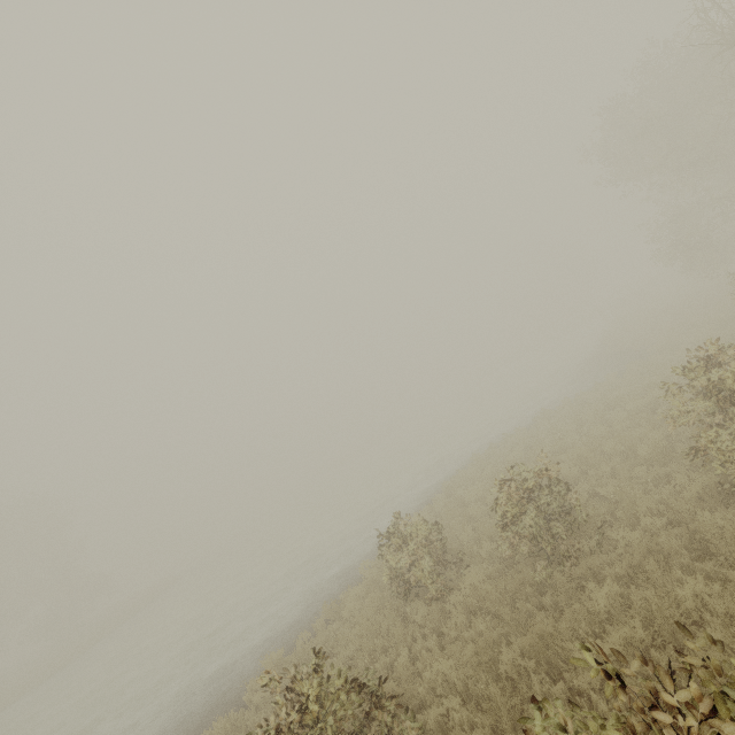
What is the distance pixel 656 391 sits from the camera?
12320mm

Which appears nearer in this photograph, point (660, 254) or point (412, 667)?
point (412, 667)

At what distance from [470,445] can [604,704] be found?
19.7m

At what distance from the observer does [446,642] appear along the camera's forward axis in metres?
7.20

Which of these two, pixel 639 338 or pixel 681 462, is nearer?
pixel 681 462

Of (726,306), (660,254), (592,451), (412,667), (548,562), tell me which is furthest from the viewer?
(660,254)

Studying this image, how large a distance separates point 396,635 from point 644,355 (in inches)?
802

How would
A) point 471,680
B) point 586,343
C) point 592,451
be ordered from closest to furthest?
1. point 471,680
2. point 592,451
3. point 586,343

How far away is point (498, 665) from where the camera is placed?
5496 mm

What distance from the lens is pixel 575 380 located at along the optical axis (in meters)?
24.1

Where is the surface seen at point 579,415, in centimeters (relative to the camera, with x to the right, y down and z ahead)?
(844, 190, 1464)

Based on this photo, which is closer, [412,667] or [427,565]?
[412,667]

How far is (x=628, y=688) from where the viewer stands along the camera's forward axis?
7.59 feet

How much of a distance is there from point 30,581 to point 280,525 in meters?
29.6

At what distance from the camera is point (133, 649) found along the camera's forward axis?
22.8m

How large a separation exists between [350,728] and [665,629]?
5.18 m

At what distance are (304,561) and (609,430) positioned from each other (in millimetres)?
16187
